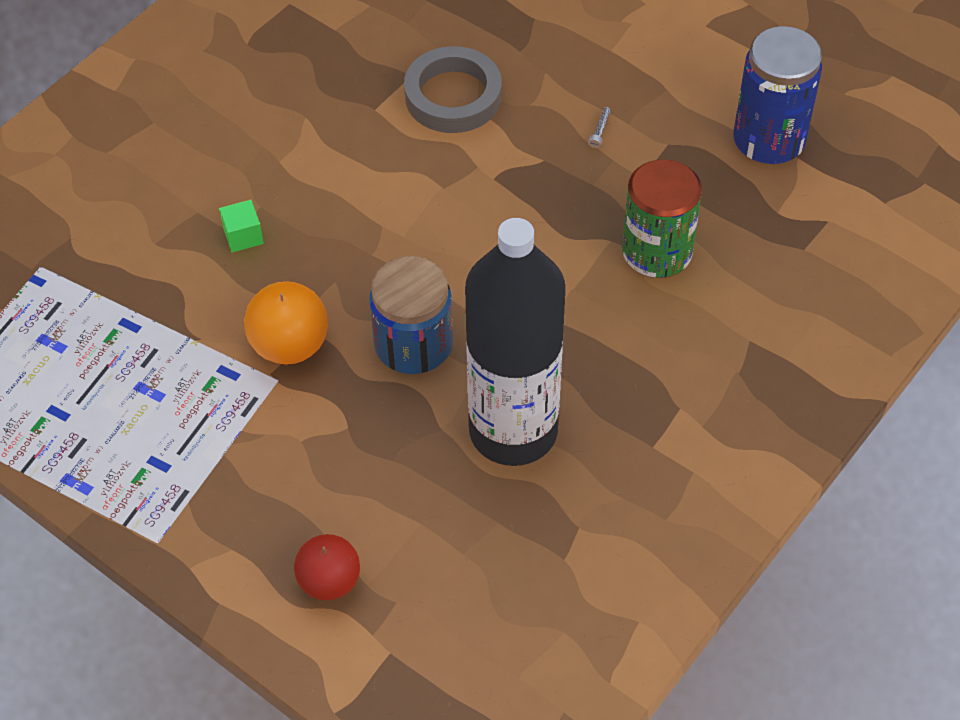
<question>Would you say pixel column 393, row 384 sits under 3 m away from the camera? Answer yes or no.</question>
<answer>yes</answer>
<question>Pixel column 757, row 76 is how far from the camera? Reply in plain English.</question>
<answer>In this image, the depth of pixel column 757, row 76 is roughly 1.81 m.</answer>
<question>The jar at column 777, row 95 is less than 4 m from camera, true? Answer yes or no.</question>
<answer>yes</answer>
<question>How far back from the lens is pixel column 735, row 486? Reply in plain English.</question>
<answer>The distance between the lens and pixel column 735, row 486 is 1.68 m.</answer>
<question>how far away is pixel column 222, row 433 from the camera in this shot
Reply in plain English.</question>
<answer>The depth of pixel column 222, row 433 is 1.72 m.</answer>
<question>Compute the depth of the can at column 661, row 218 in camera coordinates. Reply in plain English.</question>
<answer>From where the picture was taken, the can at column 661, row 218 is about 1.74 m away.</answer>
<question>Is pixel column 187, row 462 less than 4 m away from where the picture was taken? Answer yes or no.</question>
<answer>yes</answer>
